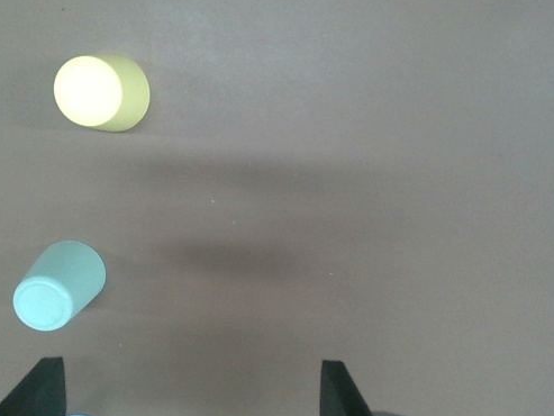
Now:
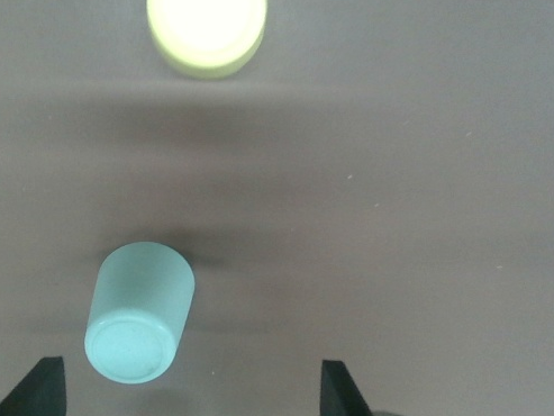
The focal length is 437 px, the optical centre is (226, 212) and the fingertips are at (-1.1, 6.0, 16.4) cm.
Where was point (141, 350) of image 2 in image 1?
[49, 305]
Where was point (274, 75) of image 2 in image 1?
[157, 130]
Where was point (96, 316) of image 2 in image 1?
[22, 281]
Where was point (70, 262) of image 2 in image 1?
[19, 251]
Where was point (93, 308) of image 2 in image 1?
[24, 277]
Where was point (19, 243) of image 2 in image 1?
out of view
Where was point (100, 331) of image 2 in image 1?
[23, 289]
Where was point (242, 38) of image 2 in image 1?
[107, 111]
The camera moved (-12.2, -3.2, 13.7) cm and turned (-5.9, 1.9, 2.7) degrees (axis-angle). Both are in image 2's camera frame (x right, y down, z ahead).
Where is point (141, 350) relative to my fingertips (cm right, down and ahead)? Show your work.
Match in image 1: (49, 305)
Lens distortion: small
Without the rotation = (49, 305) rotated by (5.9, -1.9, -2.7) degrees = (39, 268)
Parallax in x = 39 − 141 = -102 px
Pixels from centre = 39 − 226 = -187 px
Depth = (focal length × move right − pixels from centre × move ahead) ÷ parallax = (437 × (-12.2) − (-187) × 13.7) ÷ (-102) = (-5331.4 − (-2561.9)) ÷ (-102) = -2769.5 ÷ (-102) = 27.2 cm
Right of the camera = (x − centre x) × depth ÷ focal length = (141 − 226) × 27.2 ÷ 437 = -5.3 cm
Down from the camera = (y − centre y) × depth ÷ focal length = (350 − 212) × 27.2 ÷ 437 = 8.6 cm
From the fingertips = (right, down, depth) − fingertips = (-5.3, 8.6, 27.2) − (-1.1, 6.0, 16.4) = (-4.2, 2.6, 10.8) cm
Between the fingers? no
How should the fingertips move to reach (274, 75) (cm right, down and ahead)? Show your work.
Match in image 1: (157, 130)
Lens distortion: small
Without the rotation = (157, 130) rotated by (5.9, -1.9, -2.7) degrees = (135, 86)
Parallax in x = 135 − 274 = -139 px
Pixels from centre = 135 − 226 = -91 px
Depth = (focal length × move right − pixels from centre × move ahead) ÷ parallax = (437 × (-12.2) − (-91) × 13.7) ÷ (-139) = (-5331.4 − (-1246.7)) ÷ (-139) = -4084.7 ÷ (-139) = 29.4 cm
Right of the camera = (x − centre x) × depth ÷ focal length = (274 − 226) × 29.4 ÷ 437 = 3.2 cm
Down from the camera = (y − centre y) × depth ÷ focal length = (75 − 212) × 29.4 ÷ 437 = -9.2 cm
From the fingertips = (right, down, depth) − fingertips = (3.2, -9.2, 29.4) − (-1.1, 6.0, 16.4) = (4.3, -15.2, 13.0) cm
Between the fingers? no
